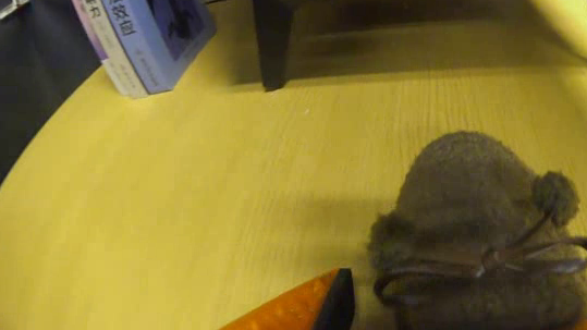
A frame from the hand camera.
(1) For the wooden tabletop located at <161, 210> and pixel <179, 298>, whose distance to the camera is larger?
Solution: wooden tabletop located at <161, 210>
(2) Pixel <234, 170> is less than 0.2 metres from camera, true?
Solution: No
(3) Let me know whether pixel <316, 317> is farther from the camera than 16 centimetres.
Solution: No
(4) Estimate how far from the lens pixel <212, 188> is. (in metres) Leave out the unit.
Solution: 0.274
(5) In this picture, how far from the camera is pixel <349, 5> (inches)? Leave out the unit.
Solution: 17.4
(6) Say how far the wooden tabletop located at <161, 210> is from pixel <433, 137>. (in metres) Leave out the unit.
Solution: 0.221
